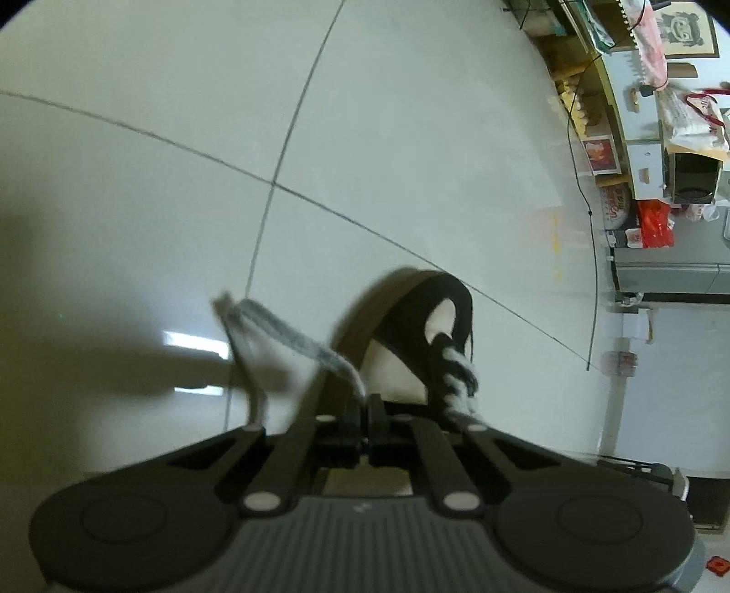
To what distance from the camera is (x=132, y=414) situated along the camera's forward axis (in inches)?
5.29

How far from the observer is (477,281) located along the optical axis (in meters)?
0.36

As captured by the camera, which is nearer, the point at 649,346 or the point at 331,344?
the point at 331,344

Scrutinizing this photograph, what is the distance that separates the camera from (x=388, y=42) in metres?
0.25

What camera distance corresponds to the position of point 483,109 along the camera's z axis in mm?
389

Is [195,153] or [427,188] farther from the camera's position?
[427,188]

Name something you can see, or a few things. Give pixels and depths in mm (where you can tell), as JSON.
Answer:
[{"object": "grey cabinet", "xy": [671, 269]}, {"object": "grey-white shoelace", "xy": [292, 338], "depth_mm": 190}]

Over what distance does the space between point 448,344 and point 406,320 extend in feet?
0.10

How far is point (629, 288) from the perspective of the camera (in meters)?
1.86

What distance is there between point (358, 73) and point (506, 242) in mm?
290

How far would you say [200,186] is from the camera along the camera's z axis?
155mm

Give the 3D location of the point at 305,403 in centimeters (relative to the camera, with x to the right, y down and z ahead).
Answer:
(-3.5, 5.2, 20.7)

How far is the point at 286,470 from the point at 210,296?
0.12 m

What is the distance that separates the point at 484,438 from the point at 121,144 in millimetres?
199

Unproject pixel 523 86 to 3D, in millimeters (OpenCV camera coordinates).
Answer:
(355, -515, 553)

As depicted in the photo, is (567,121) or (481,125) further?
(567,121)

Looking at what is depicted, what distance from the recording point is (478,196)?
1.189ft

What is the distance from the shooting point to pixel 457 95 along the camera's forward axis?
34.1 centimetres
